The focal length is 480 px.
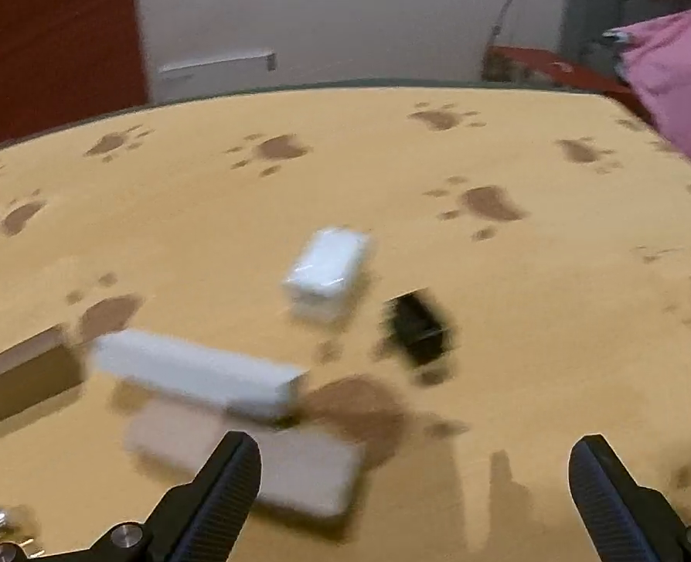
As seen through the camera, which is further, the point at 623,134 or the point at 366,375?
the point at 623,134

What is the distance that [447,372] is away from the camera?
20.7cm

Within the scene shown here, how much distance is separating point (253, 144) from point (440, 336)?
245 millimetres

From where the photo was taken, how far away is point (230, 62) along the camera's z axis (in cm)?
149.7

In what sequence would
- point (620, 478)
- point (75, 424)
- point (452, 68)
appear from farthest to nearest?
point (452, 68) → point (75, 424) → point (620, 478)

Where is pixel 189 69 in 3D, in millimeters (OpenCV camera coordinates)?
(-557, -731, 1483)

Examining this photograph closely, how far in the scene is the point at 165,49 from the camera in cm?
143.0

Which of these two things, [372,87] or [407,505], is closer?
[407,505]

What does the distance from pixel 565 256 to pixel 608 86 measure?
1.302 metres

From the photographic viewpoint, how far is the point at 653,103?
46.31 inches

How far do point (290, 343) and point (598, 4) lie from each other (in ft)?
6.048

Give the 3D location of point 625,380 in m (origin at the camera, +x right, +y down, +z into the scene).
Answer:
(0.134, 0.047, 0.198)

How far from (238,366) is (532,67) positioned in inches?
57.58

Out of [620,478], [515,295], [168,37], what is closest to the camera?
[620,478]

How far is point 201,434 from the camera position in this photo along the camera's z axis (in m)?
0.169

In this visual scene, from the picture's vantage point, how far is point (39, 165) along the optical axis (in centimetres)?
37.8

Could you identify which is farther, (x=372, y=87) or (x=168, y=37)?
(x=168, y=37)

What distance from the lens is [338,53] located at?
1.544 meters

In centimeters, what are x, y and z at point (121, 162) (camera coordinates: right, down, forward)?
(-18.9, -10.0, 36.1)

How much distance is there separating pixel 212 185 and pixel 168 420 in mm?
195

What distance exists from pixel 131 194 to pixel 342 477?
263 millimetres

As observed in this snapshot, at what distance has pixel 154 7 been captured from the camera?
132.3cm

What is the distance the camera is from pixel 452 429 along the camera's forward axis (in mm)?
185
